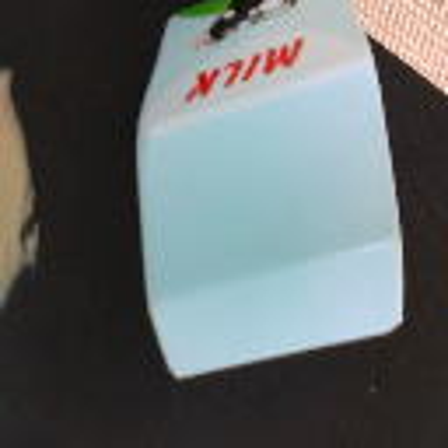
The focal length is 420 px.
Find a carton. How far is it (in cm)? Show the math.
Pixel: (264, 201)
Opposite edges: (140, 201), (390, 165)
Size in the image = sqrt((390 - 140)^2 + (201 - 165)^2) = 253 px
True size ≈ 4.7 cm
Depth = focal length * true size / size in the image = 420 * 4.7 / 253 = 7.8 cm
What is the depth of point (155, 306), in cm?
8.3
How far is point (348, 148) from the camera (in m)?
0.075
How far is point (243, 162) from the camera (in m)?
0.080
